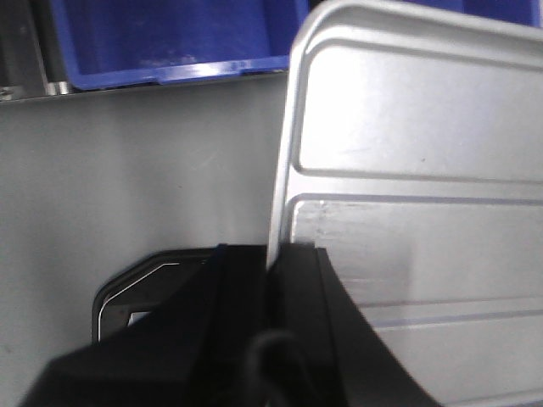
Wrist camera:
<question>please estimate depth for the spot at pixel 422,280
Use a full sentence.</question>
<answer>The photo places the spot at pixel 422,280 at a depth of 6.1 inches.</answer>
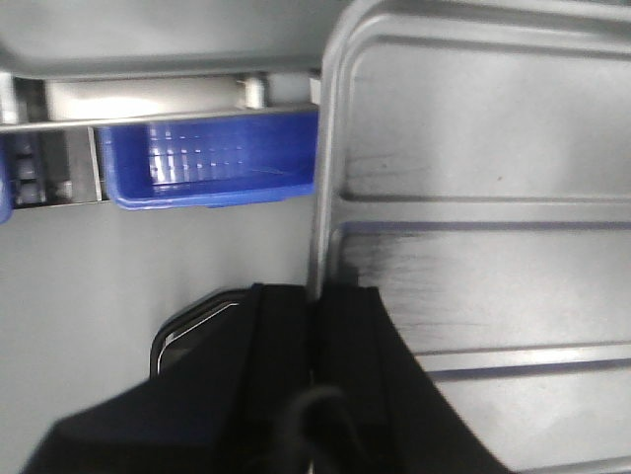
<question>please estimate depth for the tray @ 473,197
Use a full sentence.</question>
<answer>The photo places the tray @ 473,197 at a depth of 5.3 inches.</answer>
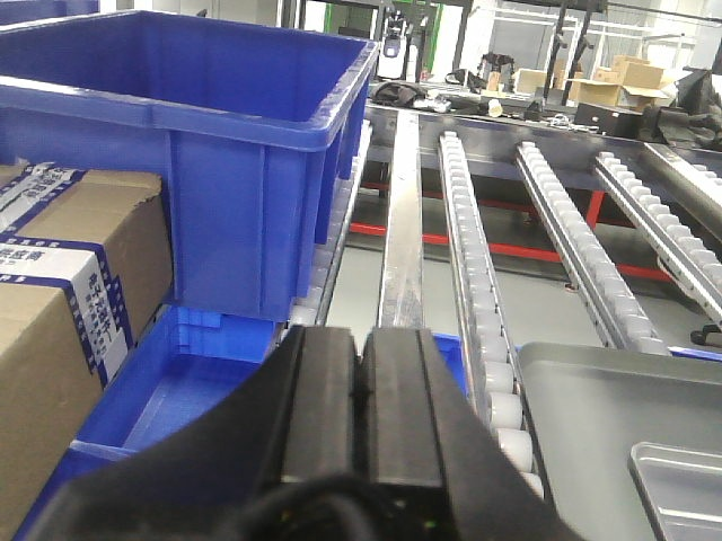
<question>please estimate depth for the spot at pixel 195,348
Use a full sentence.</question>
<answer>The photo places the spot at pixel 195,348 at a depth of 47.2 inches.</answer>
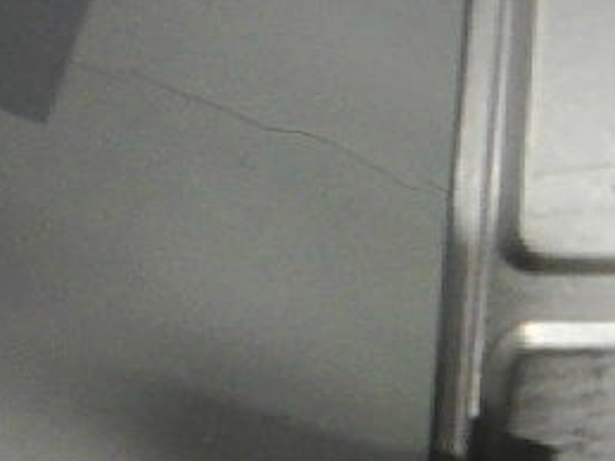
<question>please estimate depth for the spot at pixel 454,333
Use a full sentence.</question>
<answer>The photo places the spot at pixel 454,333 at a depth of 5.1 inches.</answer>
